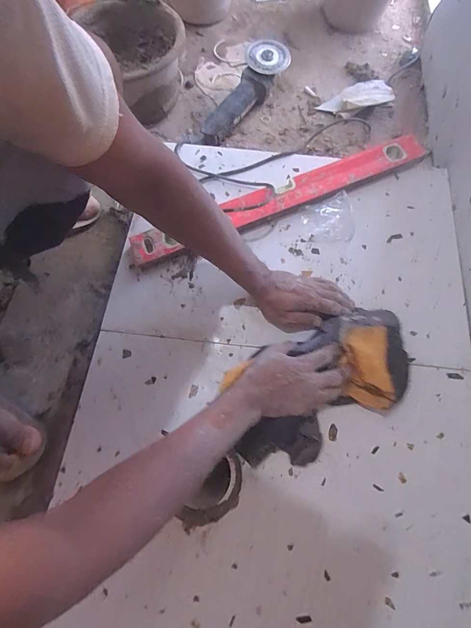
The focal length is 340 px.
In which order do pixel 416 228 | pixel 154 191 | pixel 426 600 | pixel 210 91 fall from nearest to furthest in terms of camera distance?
pixel 154 191, pixel 426 600, pixel 416 228, pixel 210 91

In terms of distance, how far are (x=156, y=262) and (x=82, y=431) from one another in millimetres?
278

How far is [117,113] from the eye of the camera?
0.27 metres

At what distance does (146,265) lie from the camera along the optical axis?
1.983 ft

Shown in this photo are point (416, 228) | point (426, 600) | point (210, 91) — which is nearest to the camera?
point (426, 600)

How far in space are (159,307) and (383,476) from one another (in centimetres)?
42.1

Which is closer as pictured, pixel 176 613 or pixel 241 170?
pixel 176 613

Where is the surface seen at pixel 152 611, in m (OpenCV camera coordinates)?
(-0.097, 0.354, 0.487)

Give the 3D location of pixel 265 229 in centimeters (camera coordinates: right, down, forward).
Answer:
(5.6, -16.1, 61.3)

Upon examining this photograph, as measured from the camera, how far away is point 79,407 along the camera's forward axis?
559 millimetres

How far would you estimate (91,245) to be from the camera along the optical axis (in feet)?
2.16

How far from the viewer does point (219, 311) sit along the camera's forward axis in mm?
581

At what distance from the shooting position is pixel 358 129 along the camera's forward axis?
73.8cm

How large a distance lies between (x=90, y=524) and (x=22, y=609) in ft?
0.19

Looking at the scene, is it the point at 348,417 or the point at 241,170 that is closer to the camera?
the point at 348,417

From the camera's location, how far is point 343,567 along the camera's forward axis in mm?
485

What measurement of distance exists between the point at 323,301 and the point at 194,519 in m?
0.35

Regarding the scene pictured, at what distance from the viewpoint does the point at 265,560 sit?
1.617 ft

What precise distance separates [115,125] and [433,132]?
74.3 centimetres

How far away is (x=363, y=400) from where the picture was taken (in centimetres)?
51.0

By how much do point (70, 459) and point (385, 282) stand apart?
55.5 centimetres

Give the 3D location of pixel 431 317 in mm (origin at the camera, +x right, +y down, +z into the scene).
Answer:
(327, 0, 556)

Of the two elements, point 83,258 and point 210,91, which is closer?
point 83,258
